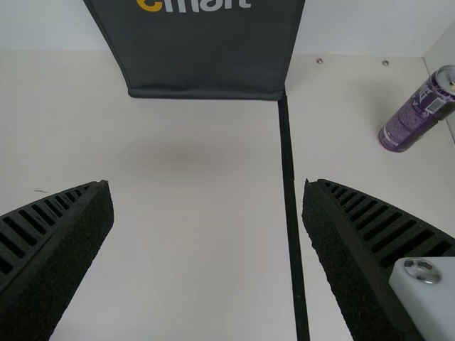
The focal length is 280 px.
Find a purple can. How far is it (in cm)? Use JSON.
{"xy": [412, 117], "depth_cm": 42.1}
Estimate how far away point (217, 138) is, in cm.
50.2
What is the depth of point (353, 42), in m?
0.574
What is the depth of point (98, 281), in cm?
39.8
